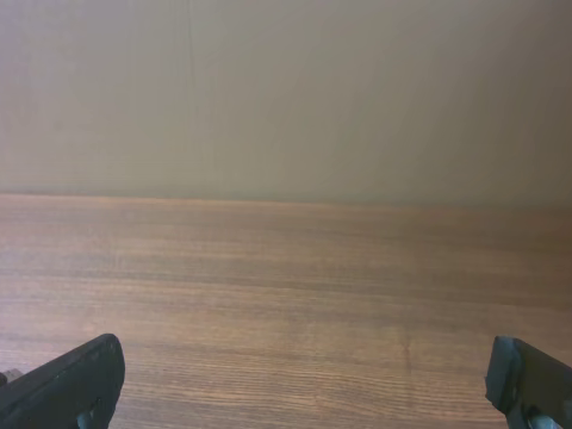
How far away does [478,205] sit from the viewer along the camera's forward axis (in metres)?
0.615

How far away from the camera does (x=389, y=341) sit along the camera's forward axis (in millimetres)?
352

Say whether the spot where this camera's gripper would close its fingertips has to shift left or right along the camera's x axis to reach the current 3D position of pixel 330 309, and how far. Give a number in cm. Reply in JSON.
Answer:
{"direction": "right", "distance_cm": 4.0}

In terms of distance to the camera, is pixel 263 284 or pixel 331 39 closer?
pixel 263 284

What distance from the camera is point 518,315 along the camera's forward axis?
374 mm

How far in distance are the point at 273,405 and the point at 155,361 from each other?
115mm

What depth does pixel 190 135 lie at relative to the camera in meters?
0.632

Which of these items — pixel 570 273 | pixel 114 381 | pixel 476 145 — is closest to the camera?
pixel 114 381

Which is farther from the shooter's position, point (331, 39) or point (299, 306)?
point (331, 39)

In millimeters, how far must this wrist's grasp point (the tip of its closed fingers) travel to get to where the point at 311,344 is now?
271

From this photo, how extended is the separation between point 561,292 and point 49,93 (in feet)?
2.511

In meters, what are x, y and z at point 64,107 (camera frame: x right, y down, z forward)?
(-0.351, -0.170, 0.637)

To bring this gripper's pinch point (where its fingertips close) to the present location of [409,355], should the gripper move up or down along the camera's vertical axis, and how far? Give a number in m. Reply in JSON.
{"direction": "down", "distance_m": 0.090}

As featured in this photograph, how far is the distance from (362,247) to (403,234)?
73 millimetres

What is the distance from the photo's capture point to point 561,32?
1.637ft

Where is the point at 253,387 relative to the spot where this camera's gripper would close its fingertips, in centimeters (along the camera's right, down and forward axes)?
(-3.2, 10.5, 21.8)

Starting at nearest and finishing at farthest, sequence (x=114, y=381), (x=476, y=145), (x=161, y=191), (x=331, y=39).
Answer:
(x=114, y=381) → (x=331, y=39) → (x=476, y=145) → (x=161, y=191)

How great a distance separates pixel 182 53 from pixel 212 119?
104 mm

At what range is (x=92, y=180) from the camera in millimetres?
687

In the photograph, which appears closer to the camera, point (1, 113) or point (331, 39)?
point (331, 39)

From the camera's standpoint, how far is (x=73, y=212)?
629 mm

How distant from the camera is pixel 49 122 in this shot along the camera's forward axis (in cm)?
65.1

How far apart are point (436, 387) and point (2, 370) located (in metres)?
0.363

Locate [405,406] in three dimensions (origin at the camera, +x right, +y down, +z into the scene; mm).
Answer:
(92, 148, 289)

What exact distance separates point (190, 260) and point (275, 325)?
0.167 m

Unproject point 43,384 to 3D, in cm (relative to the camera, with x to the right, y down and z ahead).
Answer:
(-4.2, 3.0, 7.0)

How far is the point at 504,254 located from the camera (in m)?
0.480
